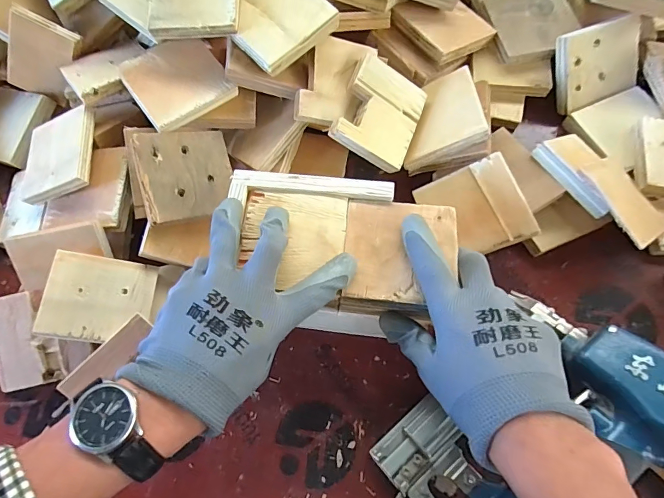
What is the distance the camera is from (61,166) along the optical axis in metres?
0.376

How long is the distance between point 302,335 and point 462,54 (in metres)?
0.355

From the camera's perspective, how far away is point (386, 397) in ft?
1.257

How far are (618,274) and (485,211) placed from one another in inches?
6.04

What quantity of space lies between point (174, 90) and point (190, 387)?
292 millimetres

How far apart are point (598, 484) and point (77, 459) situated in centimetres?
29.9

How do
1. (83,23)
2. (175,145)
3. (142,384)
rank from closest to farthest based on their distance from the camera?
1. (142,384)
2. (175,145)
3. (83,23)

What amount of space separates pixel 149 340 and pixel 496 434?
0.767ft

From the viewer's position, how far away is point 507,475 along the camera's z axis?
25.9 centimetres

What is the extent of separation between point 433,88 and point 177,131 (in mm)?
276

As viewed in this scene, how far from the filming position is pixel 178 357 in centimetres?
26.2

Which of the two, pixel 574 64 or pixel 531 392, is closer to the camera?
pixel 531 392

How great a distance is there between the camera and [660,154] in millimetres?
440

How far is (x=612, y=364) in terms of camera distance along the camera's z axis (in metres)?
0.347

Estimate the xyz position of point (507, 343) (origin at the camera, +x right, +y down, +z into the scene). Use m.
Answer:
(0.114, 0.062, 0.286)

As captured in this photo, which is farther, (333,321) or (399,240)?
(333,321)

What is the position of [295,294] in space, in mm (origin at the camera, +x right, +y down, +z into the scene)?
(-28, 33, 298)

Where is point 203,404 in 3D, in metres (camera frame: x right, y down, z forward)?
(-0.087, 0.103, 0.263)

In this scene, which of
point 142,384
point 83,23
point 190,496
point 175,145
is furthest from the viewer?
point 83,23

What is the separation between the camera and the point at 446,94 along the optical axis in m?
0.437

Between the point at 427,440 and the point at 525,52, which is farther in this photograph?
the point at 525,52

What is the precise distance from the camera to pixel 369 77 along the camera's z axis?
1.337ft

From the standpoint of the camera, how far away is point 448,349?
0.985 ft
